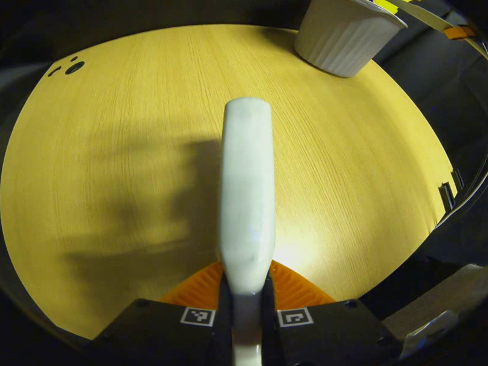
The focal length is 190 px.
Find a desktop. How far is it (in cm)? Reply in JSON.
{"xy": [111, 164], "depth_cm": 19.3}
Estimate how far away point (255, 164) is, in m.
0.108
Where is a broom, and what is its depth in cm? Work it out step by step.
Location: (247, 194)
Endpoints: (218, 242), (275, 242)
Size in pixels = 275 − 218 = 57 px
Actual size ≈ 3.0 cm
Depth = focal length × actual size ÷ size in pixels = 190 × 3.0 ÷ 57 = 10.0 cm
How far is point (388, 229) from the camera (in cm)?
23.2
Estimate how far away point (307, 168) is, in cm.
23.8
